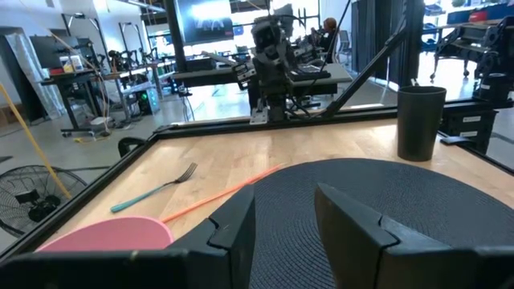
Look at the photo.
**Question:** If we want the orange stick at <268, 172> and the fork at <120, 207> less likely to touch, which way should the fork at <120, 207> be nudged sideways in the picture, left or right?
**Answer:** left

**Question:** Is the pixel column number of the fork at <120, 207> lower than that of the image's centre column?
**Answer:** yes

